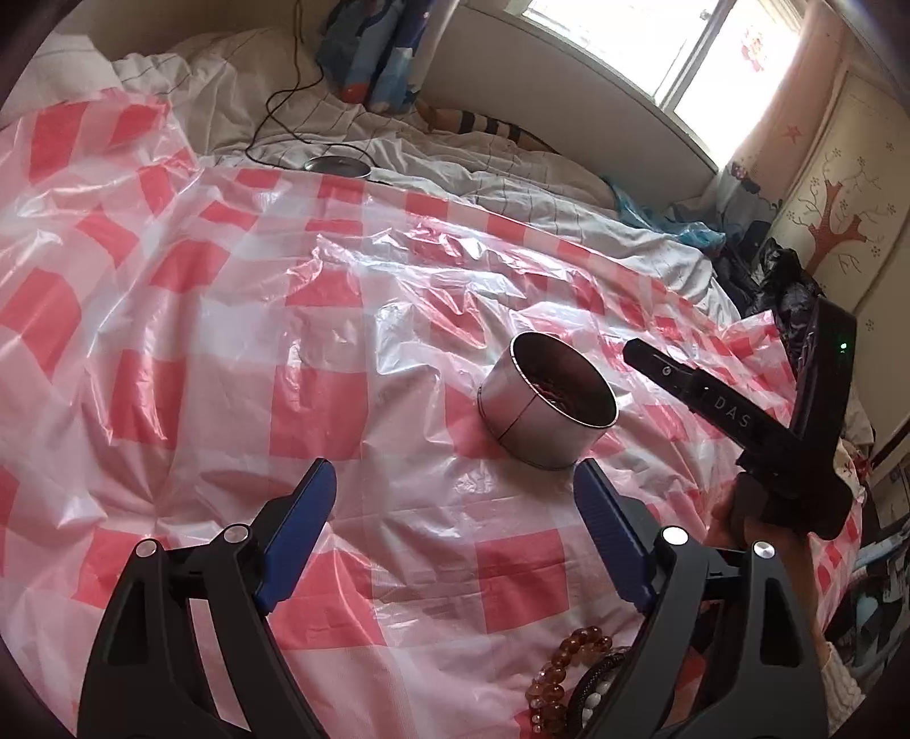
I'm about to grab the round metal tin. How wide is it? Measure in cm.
8.9

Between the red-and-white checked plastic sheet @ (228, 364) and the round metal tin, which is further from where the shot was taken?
round metal tin

